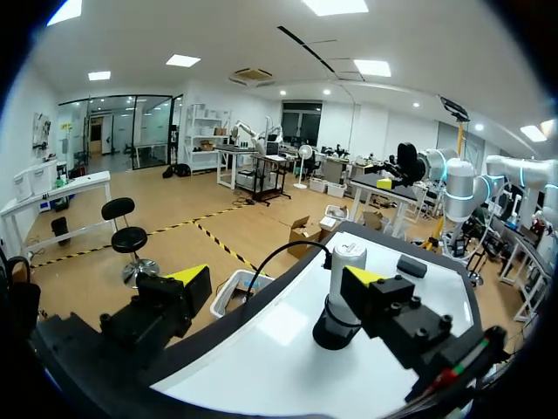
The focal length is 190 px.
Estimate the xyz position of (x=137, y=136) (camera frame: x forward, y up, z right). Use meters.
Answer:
(4.211, 2.105, -4.406)

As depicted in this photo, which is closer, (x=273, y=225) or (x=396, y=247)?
(x=396, y=247)

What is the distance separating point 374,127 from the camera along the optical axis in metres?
4.29

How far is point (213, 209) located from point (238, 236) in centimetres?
79.0

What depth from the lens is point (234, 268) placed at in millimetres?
1507

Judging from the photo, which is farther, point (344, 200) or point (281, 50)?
point (344, 200)

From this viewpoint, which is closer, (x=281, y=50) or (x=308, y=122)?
(x=281, y=50)

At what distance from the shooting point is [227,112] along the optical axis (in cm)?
474.0

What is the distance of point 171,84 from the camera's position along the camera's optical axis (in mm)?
3993

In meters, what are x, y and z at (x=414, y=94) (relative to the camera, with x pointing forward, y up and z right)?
(2.428, 2.186, 2.717)

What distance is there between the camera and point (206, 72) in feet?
11.08

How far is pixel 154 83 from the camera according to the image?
3634mm

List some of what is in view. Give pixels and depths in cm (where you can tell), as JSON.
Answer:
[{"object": "probe", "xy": [348, 264]}, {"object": "eraser", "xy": [410, 266], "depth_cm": 44.3}]

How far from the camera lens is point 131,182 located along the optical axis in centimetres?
320.1

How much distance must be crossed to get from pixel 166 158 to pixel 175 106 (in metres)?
1.78

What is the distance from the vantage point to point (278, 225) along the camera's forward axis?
2.36 meters

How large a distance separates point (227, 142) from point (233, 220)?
3.43 metres

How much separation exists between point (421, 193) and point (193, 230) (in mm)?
4135
